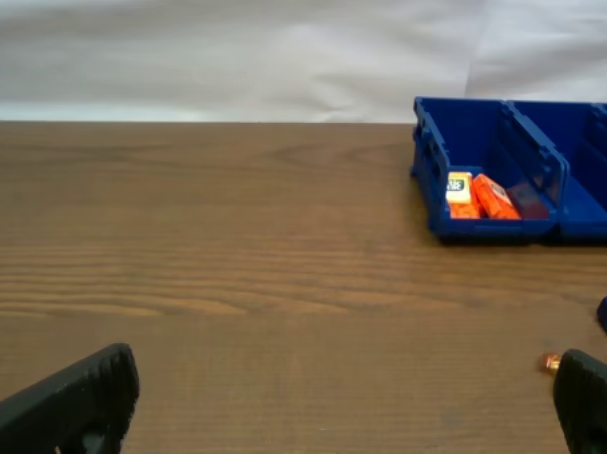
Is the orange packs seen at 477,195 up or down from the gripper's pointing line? Down.
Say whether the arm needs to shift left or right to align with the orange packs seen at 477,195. Right.
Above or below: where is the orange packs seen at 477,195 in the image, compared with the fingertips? Above.
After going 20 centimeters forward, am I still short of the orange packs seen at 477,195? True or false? True.
